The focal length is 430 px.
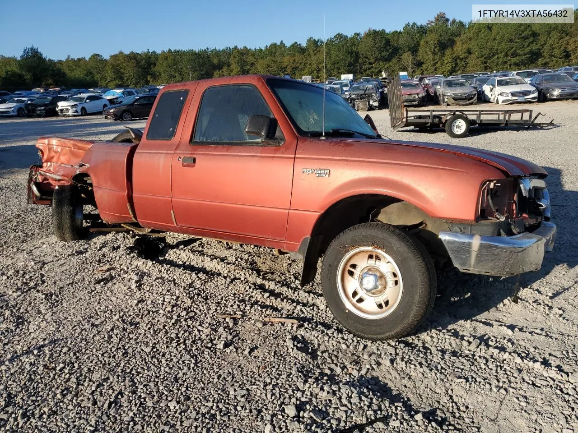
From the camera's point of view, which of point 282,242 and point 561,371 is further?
point 282,242

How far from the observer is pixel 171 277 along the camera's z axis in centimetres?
440

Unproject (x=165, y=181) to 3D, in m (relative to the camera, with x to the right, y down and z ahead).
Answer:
(-1.22, -0.34, 4.31)

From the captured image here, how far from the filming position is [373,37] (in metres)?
78.6

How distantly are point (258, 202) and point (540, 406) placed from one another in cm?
242

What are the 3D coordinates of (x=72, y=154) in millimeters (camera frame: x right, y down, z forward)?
(-2784, -797, 5562)

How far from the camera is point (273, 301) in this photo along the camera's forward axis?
12.6ft

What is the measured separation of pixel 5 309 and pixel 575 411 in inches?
172

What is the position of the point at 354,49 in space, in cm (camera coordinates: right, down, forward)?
(1200, -3048, 7919)

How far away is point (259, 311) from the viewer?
3670mm

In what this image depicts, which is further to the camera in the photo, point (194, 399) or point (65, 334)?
point (65, 334)

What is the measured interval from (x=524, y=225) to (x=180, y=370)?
2710 mm

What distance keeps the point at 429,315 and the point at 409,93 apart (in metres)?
25.6

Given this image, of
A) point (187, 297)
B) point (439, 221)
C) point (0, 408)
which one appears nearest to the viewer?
point (0, 408)

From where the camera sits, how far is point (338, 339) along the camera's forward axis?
321 cm

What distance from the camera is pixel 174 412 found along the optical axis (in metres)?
2.51

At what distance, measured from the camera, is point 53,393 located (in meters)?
2.70

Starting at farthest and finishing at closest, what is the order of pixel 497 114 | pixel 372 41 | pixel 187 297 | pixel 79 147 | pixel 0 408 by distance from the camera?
1. pixel 372 41
2. pixel 497 114
3. pixel 79 147
4. pixel 187 297
5. pixel 0 408

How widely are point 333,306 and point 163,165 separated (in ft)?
7.31

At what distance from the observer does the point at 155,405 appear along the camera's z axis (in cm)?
257

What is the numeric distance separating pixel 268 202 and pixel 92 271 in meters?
2.28

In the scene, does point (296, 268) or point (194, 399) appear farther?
point (296, 268)

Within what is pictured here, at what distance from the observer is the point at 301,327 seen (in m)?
3.39
